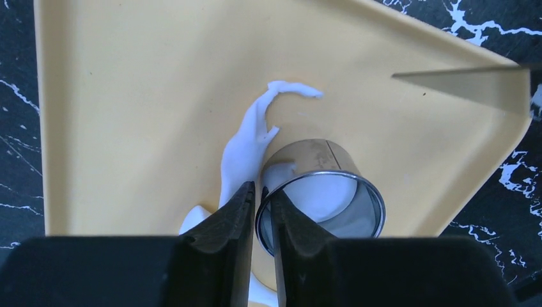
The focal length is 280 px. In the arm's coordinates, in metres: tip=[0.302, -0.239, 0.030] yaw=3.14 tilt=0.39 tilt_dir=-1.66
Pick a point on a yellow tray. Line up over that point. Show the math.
Yellow tray: pixel (156, 68)
Going straight down, the gripper lands at: (261, 188)
Error right in the picture: about -0.047 m
Error up in the picture: about 0.062 m
Picture right, in the arm's axes = (cos(yaw), sin(yaw)) = (cos(3.14), sin(3.14)) = (-1.000, 0.002)
Picture up, in the arm's axes = (-sin(yaw), cos(yaw)) = (-0.002, -1.000)
Move = error right * picture right + error up * picture up = -0.047 * (-1.000, 0.002) + 0.062 * (-0.002, -1.000) = (0.047, -0.062) m
Target = tip + move = (0.302, -0.239) + (0.047, -0.062) = (0.349, -0.301) m
Length of the move = sqrt(0.047^2 + (-0.062)^2) = 0.078 m
Lined up before moving (within 0.02 m)? 0.078 >= 0.02, so no
